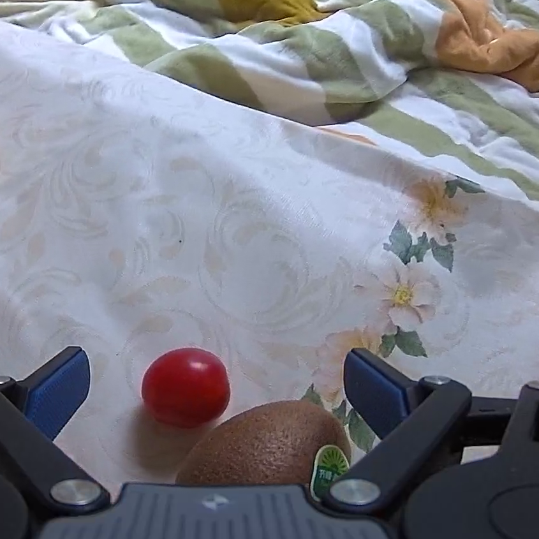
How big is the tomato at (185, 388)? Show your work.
Actual size ≈ 3.0 cm
Edges: (175, 348), (195, 428)
Size in the image = √((195 − 175)² + (428 − 348)²) = 82 px
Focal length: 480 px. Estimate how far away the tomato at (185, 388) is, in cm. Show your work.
Depth = focal length × actual size / size in the image = 480 × 3.0 / 82 = 17.6 cm
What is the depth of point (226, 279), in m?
0.205
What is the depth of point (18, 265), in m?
0.208
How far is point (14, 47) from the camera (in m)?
0.302
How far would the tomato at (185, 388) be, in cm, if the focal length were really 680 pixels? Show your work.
Depth = focal length × actual size / size in the image = 680 × 3.0 / 82 = 24.9 cm
